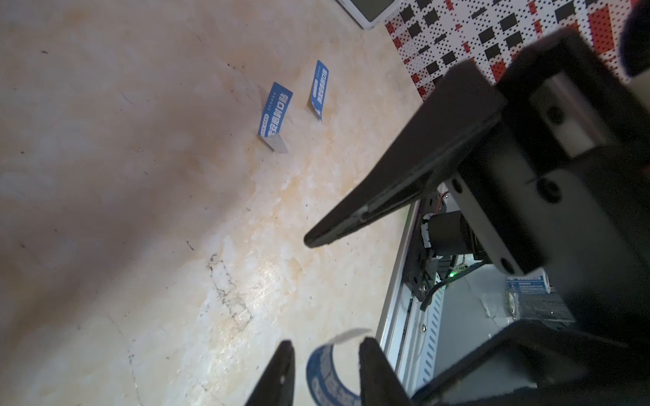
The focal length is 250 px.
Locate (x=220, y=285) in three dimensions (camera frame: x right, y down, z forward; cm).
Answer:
(-7.7, 5.7, 18.7)

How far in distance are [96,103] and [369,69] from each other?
1.151 ft

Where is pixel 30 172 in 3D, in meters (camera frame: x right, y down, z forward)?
(-0.154, -0.015, 0.134)

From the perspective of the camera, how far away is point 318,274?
252 millimetres

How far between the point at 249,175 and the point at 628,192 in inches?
8.42

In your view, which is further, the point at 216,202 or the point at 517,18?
the point at 517,18

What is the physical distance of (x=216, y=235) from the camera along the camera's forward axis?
0.193m

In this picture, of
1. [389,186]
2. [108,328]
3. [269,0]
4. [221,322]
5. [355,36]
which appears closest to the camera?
[389,186]

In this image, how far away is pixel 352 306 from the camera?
274mm

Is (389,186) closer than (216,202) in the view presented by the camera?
Yes

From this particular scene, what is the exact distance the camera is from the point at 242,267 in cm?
20.1

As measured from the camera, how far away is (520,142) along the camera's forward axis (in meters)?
0.085

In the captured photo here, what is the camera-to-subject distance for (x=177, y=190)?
0.181m

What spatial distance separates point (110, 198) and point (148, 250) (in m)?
0.036

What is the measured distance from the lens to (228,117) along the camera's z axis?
0.221m

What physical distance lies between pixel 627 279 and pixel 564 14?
547mm

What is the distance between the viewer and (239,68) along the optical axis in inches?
9.38
